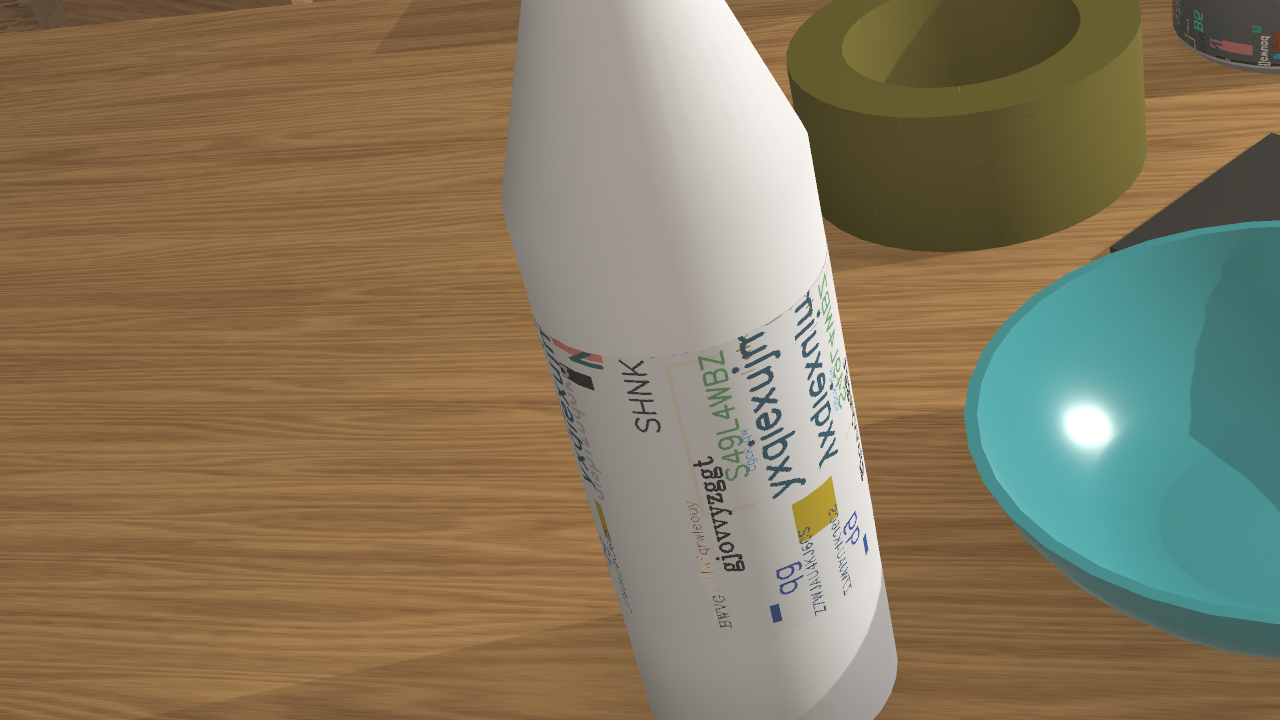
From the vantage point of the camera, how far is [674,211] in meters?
0.29

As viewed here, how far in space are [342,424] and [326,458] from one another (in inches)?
0.64

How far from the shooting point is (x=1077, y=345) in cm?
42.8

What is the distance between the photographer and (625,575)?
0.36 metres

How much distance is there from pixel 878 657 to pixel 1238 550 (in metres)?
0.09

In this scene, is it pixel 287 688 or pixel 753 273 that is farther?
pixel 287 688

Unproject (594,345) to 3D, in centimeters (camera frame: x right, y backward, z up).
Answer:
(-0.9, -31.3, 0.3)

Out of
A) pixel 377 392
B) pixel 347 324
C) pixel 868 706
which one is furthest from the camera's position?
pixel 347 324

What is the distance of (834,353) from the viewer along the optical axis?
1.087ft

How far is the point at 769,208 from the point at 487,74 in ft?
1.40

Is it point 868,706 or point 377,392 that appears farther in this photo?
point 377,392

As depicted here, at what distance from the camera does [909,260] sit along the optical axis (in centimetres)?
52.7

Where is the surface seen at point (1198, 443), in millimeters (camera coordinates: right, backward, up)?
(141, -424, -21)

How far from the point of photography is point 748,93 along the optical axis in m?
0.30

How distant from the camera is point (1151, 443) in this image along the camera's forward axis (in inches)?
16.73

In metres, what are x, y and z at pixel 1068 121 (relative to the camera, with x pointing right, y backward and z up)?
(0.128, -0.503, 0.072)

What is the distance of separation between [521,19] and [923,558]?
7.34 inches

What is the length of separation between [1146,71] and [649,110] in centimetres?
35.6

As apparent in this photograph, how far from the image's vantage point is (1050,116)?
0.50 metres

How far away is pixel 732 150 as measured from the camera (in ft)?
0.97

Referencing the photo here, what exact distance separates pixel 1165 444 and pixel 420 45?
1.404ft

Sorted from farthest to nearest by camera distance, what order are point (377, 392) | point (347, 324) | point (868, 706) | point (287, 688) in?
point (347, 324) > point (377, 392) > point (287, 688) > point (868, 706)
